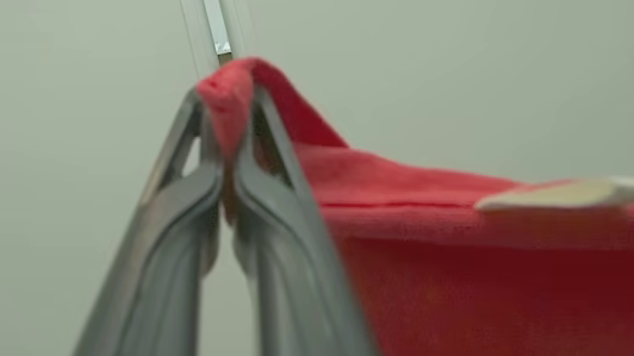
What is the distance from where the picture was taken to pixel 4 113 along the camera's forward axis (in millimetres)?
652

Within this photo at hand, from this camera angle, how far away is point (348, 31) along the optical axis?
2.759ft

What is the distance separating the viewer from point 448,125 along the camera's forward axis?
0.862 meters

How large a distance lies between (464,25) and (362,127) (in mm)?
245

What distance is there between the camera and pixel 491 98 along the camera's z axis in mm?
894

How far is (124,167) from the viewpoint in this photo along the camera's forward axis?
0.691 m

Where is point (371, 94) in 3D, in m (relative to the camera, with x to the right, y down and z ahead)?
(0.077, -0.119, 0.833)

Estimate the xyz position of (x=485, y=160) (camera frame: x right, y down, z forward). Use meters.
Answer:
(0.231, -0.031, 0.869)

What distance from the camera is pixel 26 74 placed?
26.30 inches

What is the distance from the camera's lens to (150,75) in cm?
71.9

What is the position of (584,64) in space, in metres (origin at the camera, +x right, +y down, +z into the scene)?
(0.410, -0.181, 0.962)

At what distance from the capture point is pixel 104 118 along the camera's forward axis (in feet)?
2.268

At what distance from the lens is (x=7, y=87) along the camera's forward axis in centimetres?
65.8
